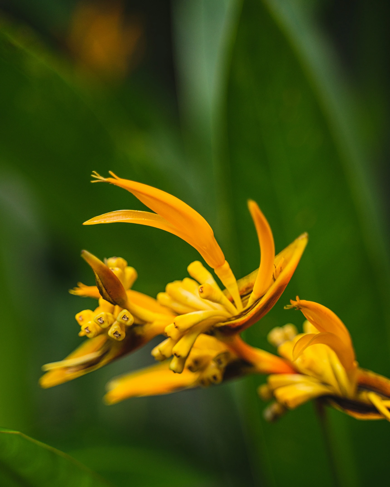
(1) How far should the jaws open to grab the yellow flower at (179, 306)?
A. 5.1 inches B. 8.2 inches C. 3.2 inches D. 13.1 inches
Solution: C
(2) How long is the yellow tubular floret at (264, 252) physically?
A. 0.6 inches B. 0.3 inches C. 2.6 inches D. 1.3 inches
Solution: D
